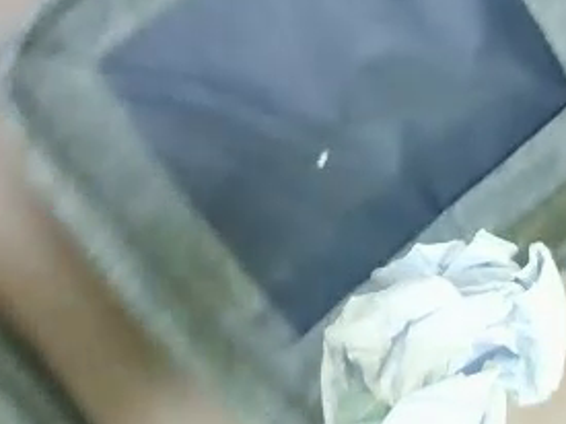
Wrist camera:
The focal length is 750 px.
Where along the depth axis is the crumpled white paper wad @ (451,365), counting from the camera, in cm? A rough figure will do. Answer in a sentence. From where the picture was taken, the crumpled white paper wad @ (451,365) is about 13 cm away.
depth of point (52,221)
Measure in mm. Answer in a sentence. Measured from the camera, point (52,221) is 324 mm away.
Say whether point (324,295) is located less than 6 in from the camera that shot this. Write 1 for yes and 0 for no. 0
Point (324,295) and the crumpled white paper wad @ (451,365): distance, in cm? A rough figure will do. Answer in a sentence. The vector from point (324,295) to the crumpled white paper wad @ (451,365) has a length of 23 cm.
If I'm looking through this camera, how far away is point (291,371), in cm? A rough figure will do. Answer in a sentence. Point (291,371) sits 35 cm from the camera.
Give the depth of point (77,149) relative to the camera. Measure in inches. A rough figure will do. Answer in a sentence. The depth of point (77,149) is 12 in.
